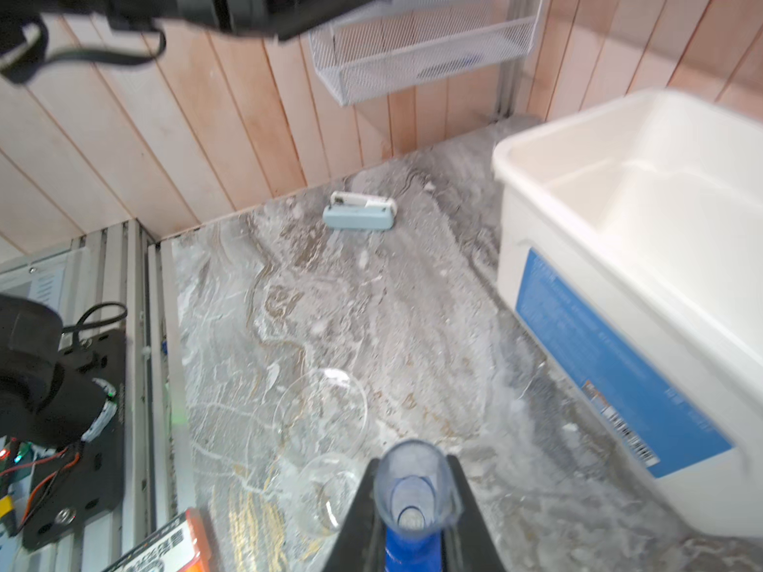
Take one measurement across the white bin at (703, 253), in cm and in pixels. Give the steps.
Physical size: about 35.3 cm
Edges: (698, 101), (698, 529)
Size in pixels = 529 - 101 = 428 px
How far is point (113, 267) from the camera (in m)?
0.473
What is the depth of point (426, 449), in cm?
7.9
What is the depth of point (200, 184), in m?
0.553
